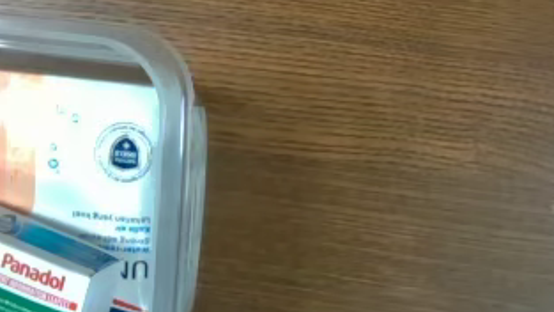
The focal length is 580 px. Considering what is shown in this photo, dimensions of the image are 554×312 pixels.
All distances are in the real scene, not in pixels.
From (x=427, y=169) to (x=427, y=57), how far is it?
0.049 metres

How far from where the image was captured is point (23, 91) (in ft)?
0.696

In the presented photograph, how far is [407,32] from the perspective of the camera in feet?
0.816

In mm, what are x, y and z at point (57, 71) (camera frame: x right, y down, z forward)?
(-78, -30, 212)

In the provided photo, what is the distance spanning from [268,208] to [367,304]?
6.3cm

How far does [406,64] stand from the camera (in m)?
0.250

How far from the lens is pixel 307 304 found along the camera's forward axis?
0.854 ft

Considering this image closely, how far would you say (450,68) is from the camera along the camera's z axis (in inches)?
9.79

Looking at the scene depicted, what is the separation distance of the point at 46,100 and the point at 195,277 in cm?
9.9

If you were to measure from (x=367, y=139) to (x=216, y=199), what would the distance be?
7.2 cm

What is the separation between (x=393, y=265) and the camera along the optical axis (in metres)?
0.257

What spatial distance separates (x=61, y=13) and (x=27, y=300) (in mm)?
129

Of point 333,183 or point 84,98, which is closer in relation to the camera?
point 84,98

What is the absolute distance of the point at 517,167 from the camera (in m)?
0.250

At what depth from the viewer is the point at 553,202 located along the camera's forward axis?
9.86 inches

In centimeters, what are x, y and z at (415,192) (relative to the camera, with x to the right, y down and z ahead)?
(6.2, 1.6, 25.4)

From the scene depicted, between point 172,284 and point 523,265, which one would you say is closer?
point 172,284

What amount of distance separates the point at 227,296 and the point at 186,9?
129 mm

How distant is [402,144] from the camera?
0.828 feet

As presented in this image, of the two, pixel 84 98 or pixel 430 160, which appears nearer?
pixel 84 98

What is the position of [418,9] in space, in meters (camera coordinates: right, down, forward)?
(0.062, -0.064, 0.247)
